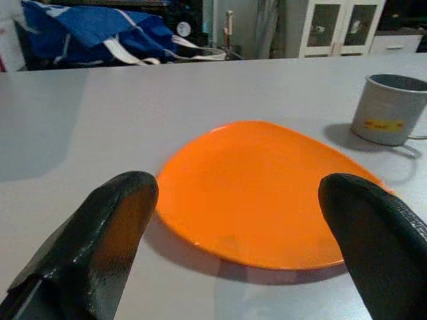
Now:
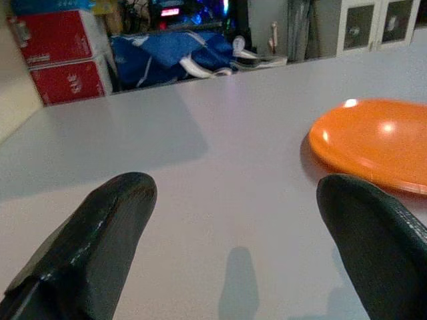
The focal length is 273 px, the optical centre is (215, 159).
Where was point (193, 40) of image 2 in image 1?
[122, 18]
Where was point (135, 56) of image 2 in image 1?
[51, 28]
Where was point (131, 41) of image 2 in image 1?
[46, 10]
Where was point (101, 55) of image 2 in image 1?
[7, 21]
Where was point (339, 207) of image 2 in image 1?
on the gripper
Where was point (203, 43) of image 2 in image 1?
[134, 23]
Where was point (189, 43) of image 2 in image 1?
[118, 22]
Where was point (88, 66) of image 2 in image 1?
out of view
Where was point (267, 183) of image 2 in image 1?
hidden
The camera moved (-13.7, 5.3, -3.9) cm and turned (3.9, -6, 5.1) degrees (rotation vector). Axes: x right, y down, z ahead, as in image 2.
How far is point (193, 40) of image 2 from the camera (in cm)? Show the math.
In image 1: (122, 18)
Lens distortion: small
Without the rotation = (122, 18) rotated by (-3.9, 6, -5.1) degrees = (145, 52)
Parallax in x = 145 − 193 = -48 px
Pixels from centre = 145 − 215 = -70 px
Depth = (focal length × move right − pixels from centre × move ahead) / parallax = (273 × (-13.7) − (-70) × (-3.9)) / (-48) = (-3740.1 − 273) / (-48) = -4013.1 / (-48) = 83.6 cm
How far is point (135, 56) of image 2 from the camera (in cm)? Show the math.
In image 1: (51, 28)
Lens distortion: small
Without the rotation = (51, 28) rotated by (-3.9, 6, -5.1) degrees = (82, 69)
Parallax in x = 82 − 135 = -53 px
Pixels from centre = 82 − 215 = -133 px
Depth = (focal length × move right − pixels from centre × move ahead) / parallax = (273 × (-13.7) − (-133) × (-3.9)) / (-53) = (-3740.1 − 518.7) / (-53) = -4258.8 / (-53) = 80.4 cm
